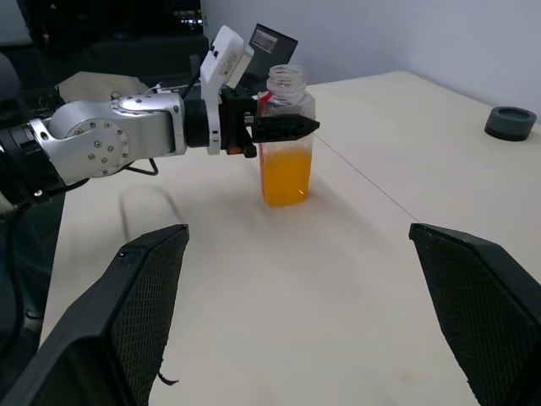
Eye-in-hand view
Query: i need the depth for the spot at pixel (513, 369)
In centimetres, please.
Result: 6.1 centimetres.
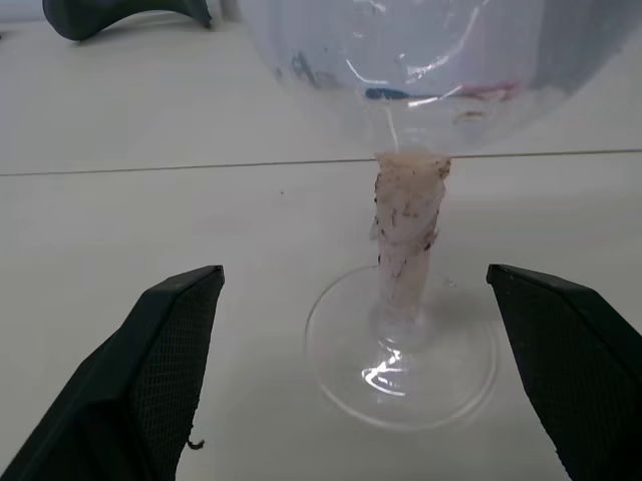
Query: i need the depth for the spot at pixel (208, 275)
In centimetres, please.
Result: 9.1 centimetres.
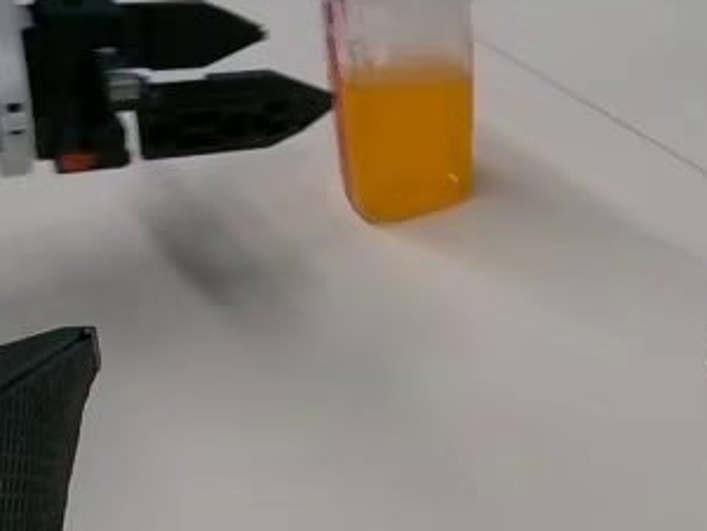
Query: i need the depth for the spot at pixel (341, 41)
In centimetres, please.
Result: 36.1 centimetres.
